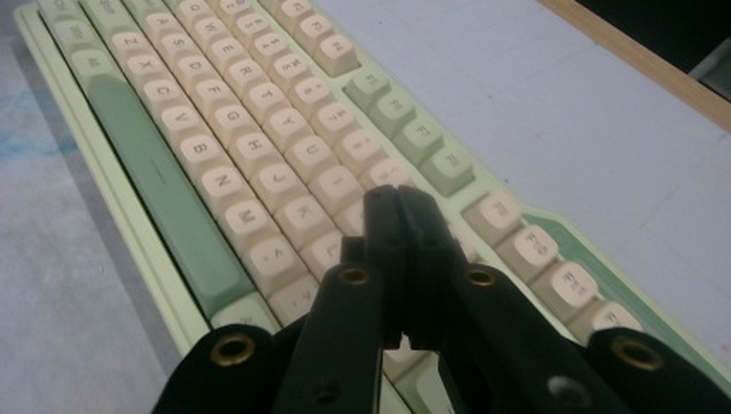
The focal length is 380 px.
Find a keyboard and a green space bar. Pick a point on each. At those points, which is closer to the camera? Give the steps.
Keyboard: pixel (242, 119), depth ≈ 16.2 cm
Green space bar: pixel (206, 261), depth ≈ 12.7 cm
Compare the depths: 12.7 < 16.2
Answer: green space bar
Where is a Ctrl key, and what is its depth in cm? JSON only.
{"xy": [606, 314], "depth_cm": 13.0}
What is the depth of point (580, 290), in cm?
13.5
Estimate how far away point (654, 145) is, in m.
0.258
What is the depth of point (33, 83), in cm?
19.0
